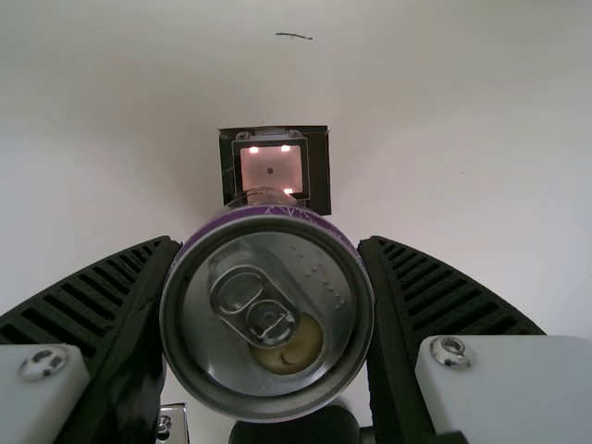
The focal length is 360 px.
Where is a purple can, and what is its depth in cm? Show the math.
Location: (245, 364)
Edge pixels: (267, 202), (267, 422)
Size in pixels = 422 - 202 = 220 px
Actual size: about 5.9 cm
Depth = focal length * actual size / size in pixels = 360 * 5.9 / 220 = 9.7 cm
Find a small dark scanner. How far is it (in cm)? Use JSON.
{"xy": [320, 171], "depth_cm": 23.4}
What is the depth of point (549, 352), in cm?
6.6
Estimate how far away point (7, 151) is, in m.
0.212
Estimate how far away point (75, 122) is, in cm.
21.4
